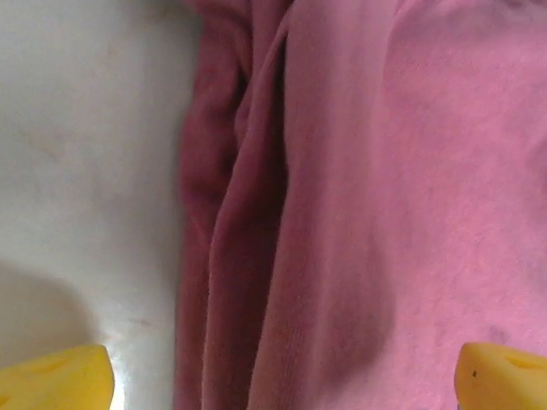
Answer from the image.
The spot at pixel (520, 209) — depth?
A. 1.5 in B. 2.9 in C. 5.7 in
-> C. 5.7 in
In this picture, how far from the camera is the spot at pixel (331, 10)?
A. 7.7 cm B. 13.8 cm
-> A. 7.7 cm
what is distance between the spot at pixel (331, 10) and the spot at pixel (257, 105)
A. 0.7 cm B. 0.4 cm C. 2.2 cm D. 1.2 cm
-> C. 2.2 cm
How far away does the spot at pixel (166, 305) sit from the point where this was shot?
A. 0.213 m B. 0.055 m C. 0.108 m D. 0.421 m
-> C. 0.108 m
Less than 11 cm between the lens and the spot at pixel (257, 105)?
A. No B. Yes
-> B. Yes
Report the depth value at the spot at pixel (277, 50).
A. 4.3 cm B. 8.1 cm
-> B. 8.1 cm
